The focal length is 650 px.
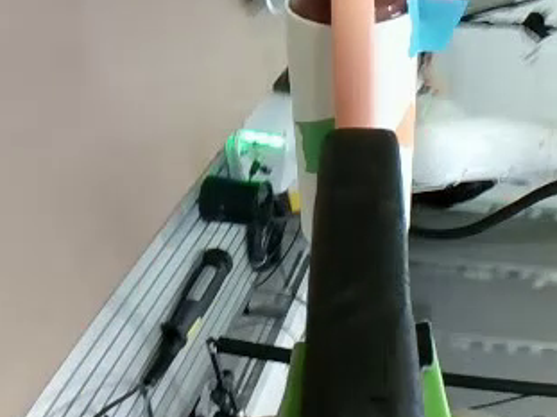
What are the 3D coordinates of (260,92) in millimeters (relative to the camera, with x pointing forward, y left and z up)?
(855, 24, 154)

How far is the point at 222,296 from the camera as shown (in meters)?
1.137

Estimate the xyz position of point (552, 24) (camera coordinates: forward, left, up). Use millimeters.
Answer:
(2422, -1119, 746)

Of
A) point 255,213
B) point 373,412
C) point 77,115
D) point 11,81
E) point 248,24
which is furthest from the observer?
point 255,213

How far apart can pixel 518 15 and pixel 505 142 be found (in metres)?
1.677

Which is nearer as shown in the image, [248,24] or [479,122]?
[248,24]

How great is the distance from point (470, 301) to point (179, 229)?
3043 mm

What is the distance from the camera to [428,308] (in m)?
3.702

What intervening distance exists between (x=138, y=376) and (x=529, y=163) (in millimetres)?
673

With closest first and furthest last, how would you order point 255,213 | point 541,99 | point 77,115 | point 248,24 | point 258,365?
1. point 77,115
2. point 248,24
3. point 255,213
4. point 258,365
5. point 541,99

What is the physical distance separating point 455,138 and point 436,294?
293.6 centimetres

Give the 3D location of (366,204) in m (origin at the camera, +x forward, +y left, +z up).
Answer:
(0.139, -0.019, 0.001)

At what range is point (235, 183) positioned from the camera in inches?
41.33

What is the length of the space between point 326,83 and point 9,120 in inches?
11.81

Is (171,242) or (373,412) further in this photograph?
(171,242)

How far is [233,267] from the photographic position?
1.169m

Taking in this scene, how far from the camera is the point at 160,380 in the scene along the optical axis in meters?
0.956

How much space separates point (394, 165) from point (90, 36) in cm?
39.9

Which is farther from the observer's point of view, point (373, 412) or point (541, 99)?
point (541, 99)

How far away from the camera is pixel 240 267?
1196 mm

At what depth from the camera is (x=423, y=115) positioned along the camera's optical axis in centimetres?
102.6

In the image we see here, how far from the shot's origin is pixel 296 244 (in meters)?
1.379

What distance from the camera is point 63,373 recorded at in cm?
72.4
